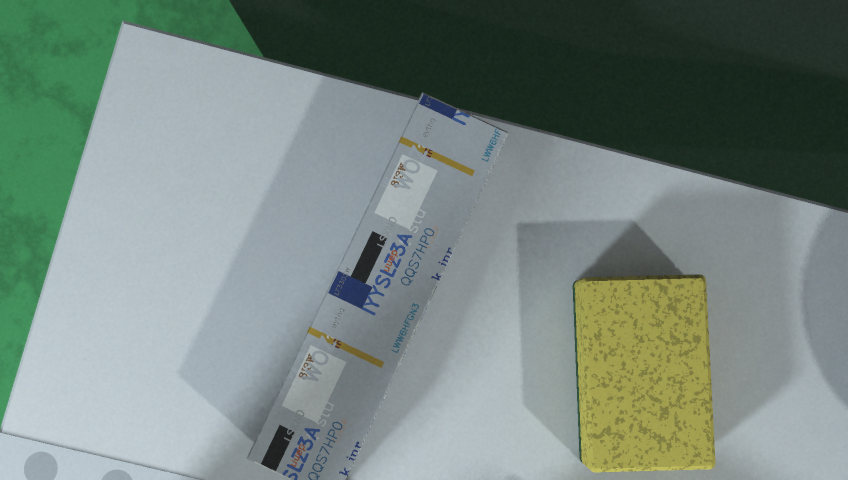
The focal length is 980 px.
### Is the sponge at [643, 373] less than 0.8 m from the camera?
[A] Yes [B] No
A

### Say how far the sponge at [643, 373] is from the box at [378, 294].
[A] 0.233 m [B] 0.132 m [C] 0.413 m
B

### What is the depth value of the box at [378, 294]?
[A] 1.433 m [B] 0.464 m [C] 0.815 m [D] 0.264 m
B

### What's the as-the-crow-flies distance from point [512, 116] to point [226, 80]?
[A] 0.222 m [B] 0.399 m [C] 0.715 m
B

